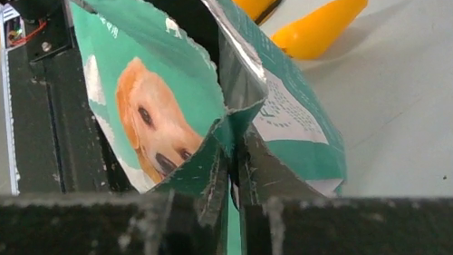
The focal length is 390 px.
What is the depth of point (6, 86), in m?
0.588
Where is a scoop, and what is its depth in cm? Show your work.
Position in the image: (305, 37)
Endpoints: (315, 11), (332, 43)
Size in pixels = √((332 − 315)² + (43 − 11)²) = 36 px
Real size ≈ 4.5 cm
Distance = focal length × real size ÷ size in pixels = 390 × 4.5 ÷ 36 = 48.8 cm
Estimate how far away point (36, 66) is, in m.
0.594
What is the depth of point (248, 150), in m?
0.108
